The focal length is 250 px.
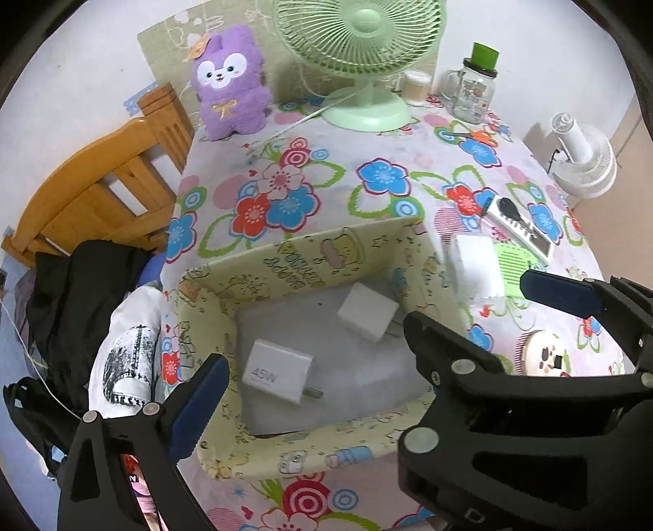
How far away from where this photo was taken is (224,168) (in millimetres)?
354

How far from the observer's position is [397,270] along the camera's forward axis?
0.23m

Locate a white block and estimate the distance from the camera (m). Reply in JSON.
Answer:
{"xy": [474, 266], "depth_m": 0.238}

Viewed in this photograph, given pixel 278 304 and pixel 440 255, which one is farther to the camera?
pixel 440 255

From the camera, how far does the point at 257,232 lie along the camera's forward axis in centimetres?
30.1

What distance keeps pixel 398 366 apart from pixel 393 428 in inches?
3.61

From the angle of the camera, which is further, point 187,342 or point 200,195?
point 200,195

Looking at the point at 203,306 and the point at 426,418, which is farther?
the point at 203,306

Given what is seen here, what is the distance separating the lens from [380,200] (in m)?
0.31

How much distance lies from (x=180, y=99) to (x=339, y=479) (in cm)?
67.6

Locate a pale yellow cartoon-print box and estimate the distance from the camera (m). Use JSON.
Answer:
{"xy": [310, 253], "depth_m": 0.190}

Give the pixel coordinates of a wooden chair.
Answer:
(102,192)

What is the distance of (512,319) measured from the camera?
24.1 cm

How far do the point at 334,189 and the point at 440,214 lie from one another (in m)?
0.14

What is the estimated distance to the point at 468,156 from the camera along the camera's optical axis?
343 millimetres

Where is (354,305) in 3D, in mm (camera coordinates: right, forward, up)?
(23, 223, -18)

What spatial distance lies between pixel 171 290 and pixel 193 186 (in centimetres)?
18.0

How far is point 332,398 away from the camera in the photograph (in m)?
0.22

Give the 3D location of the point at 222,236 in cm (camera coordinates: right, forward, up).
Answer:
(-14.0, 30.3, 6.4)

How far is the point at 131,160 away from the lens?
0.39 m
